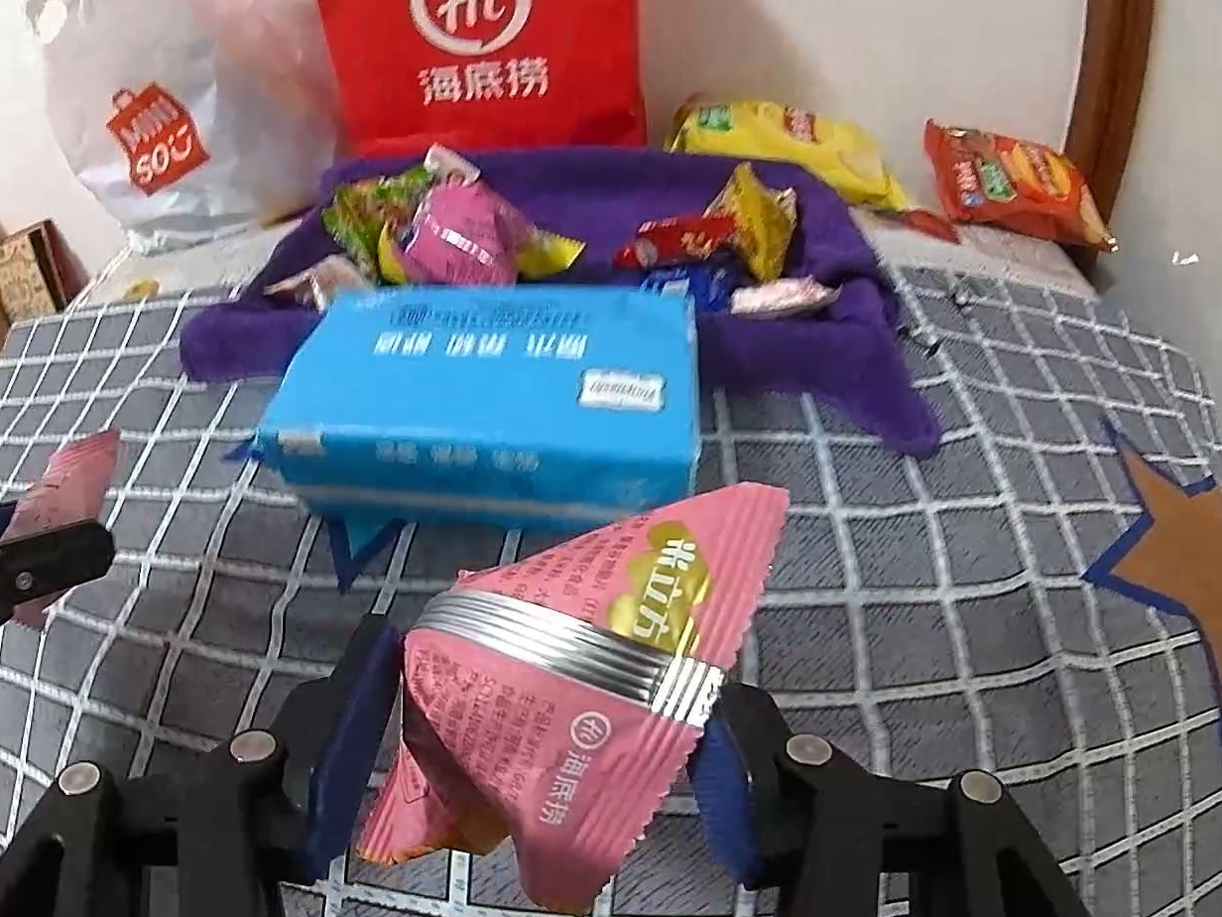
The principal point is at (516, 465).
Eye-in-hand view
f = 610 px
Identify the blue tissue pack and give its position relative to the camera as x, y, z in cm, using the axes x right, y down, z forward.
(-0.9, -2.2, 19.7)

